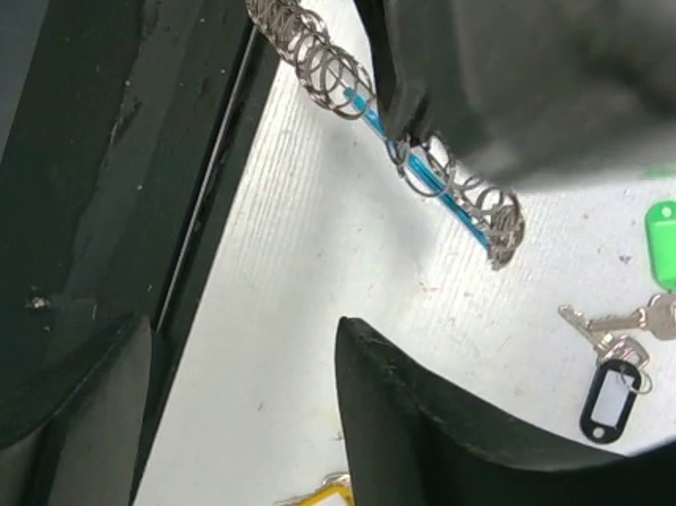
Would tapping the green-tagged key located at [670, 220] from the left move it closer to the middle of the image?
=> No.
Assuming x increases rightward, does the green-tagged key located at [670, 220] have a larger x-coordinate than the image's centre pixel?
=> Yes.
